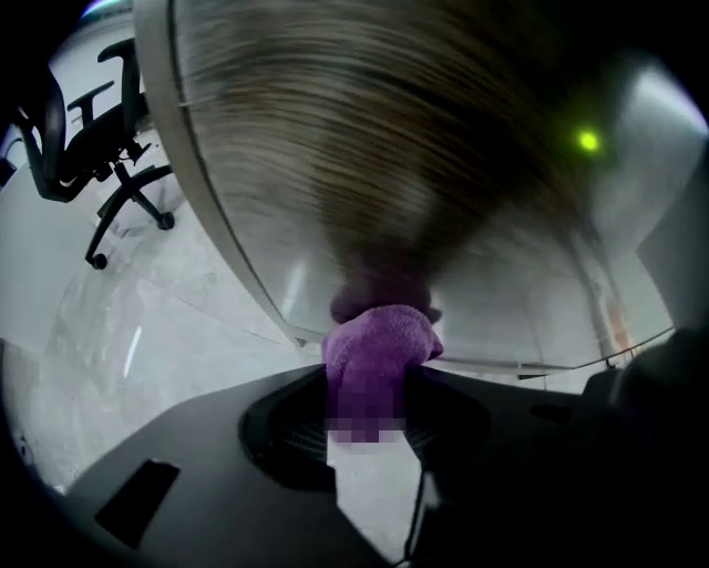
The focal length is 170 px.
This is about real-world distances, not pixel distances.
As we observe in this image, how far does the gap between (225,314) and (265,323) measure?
0.113 metres

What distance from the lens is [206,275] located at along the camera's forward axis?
37.6cm

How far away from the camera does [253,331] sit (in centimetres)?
34.7

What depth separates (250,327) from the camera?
0.349 meters

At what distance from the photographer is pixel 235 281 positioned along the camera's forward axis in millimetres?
384

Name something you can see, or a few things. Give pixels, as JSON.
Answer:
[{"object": "purple cloth", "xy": [378, 337]}]

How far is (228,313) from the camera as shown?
35.1cm

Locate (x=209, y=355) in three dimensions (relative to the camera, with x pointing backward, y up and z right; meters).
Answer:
(-0.302, -0.175, -0.352)

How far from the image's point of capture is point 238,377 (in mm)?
305

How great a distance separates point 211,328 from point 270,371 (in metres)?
0.187

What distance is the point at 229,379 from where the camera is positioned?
29.8 cm

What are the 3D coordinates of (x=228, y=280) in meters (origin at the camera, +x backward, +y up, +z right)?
(-0.383, 0.005, -0.344)

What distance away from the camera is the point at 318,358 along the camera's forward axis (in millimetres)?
347
